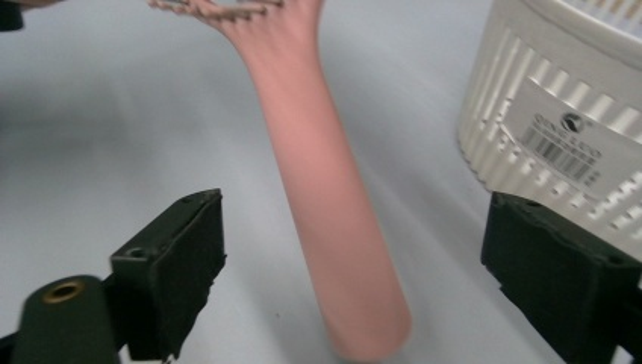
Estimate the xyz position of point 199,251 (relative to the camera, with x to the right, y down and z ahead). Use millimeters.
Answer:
(-29, 17, 79)

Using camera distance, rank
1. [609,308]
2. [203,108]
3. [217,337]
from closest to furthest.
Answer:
[609,308] < [217,337] < [203,108]

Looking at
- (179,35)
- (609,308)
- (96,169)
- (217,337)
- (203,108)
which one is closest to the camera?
(609,308)

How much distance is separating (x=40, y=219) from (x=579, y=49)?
276 mm

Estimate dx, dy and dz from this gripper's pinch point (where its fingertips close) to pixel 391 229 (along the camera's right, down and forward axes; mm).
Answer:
(29, 19, 64)

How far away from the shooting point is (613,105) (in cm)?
10.7

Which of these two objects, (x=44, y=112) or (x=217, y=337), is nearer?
(x=217, y=337)

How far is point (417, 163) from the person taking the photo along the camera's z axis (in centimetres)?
20.1

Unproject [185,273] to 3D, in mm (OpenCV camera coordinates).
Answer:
(-30, 20, 72)

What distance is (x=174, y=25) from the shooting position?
0.319 m

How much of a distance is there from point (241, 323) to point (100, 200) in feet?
0.400

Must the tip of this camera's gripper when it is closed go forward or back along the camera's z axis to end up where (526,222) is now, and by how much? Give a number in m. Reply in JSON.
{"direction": "back", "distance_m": 0.033}

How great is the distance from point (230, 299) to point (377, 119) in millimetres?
145

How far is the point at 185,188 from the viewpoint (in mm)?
202

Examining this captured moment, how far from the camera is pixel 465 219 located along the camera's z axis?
0.177 meters

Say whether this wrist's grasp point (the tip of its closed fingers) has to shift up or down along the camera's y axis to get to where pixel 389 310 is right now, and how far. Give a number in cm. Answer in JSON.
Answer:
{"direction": "down", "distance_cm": 4.2}

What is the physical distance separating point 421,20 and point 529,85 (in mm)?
193

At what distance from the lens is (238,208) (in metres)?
0.191

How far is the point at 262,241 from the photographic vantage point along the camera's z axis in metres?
0.177

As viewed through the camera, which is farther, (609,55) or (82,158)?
(82,158)

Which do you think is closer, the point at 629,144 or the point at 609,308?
the point at 609,308

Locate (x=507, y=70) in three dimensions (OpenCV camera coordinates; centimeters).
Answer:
(8.1, -4.8, 14.2)

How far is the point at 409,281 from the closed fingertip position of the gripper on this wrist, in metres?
0.072

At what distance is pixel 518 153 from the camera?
0.154 m

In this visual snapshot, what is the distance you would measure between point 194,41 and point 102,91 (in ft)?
0.295

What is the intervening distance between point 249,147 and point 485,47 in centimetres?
14.7

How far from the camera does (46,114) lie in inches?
9.89
